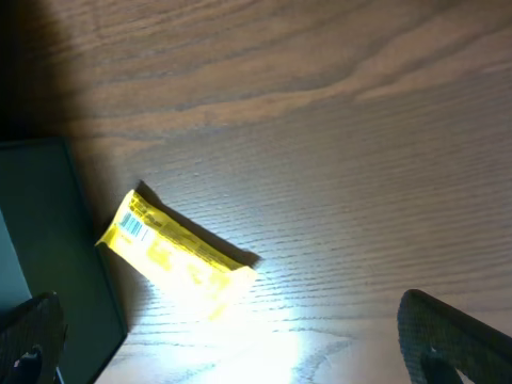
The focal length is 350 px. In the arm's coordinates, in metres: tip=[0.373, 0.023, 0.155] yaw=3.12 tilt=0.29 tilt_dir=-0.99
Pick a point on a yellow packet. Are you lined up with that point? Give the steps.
Yellow packet: at (194, 273)
Where the gripper would land: (265, 195)
Gap right in the picture ≈ -0.052 m
Gap up in the picture ≈ -0.059 m
Picture right, in the arm's axes = (cos(yaw), sin(yaw)) = (cos(3.12), sin(3.12)) = (-1.000, 0.022)
Picture up, in the arm's axes = (-sin(yaw), cos(yaw)) = (-0.022, -1.000)
Move = gap right · picture right + gap up · picture up = -0.052 · (-1.000, 0.022) + (-0.059) · (-0.022, -1.000) = (0.053, 0.058) m
New position = tip + move = (0.373, 0.023) + (0.053, 0.058) = (0.426, 0.081) m
Distance to move = √(0.053² + 0.058²) = 0.079 m
Lined up (within 0.02 m)? 0.079 ≥ 0.02, so no
